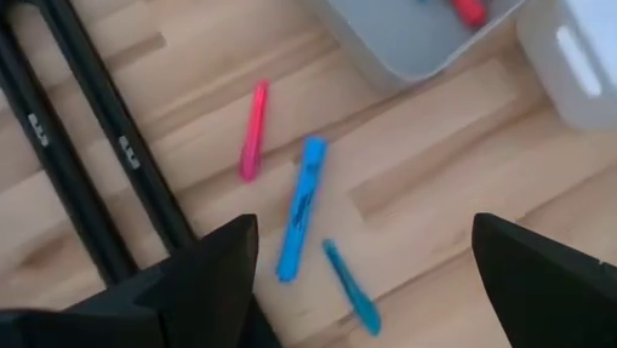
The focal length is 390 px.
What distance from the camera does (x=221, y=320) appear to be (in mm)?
81

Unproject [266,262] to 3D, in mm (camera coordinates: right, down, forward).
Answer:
(-36, 76, 341)

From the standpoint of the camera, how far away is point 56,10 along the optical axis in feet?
1.094

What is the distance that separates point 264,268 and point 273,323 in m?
0.047

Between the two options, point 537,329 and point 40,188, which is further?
point 40,188

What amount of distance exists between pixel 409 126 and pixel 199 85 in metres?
0.186

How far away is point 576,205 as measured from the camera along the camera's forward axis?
0.334m

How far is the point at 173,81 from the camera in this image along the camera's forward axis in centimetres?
34.5

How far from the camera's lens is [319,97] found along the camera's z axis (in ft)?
1.119

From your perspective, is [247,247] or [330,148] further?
[330,148]

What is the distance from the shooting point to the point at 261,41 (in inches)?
13.51

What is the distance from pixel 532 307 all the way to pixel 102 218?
0.330 m

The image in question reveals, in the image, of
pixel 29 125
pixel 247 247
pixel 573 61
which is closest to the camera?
pixel 247 247

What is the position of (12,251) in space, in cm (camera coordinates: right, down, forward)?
(-24.6, 6.4, 34.2)

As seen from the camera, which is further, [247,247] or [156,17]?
[156,17]

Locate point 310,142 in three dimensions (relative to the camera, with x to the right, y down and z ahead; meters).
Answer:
(0.003, -0.027, 0.330)

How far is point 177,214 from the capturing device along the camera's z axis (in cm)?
33.2

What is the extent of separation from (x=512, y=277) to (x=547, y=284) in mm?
12

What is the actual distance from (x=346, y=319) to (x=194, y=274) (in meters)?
0.293

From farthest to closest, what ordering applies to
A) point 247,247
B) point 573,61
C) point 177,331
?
point 573,61, point 247,247, point 177,331

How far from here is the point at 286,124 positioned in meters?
0.342

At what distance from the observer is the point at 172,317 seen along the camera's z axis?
62 mm
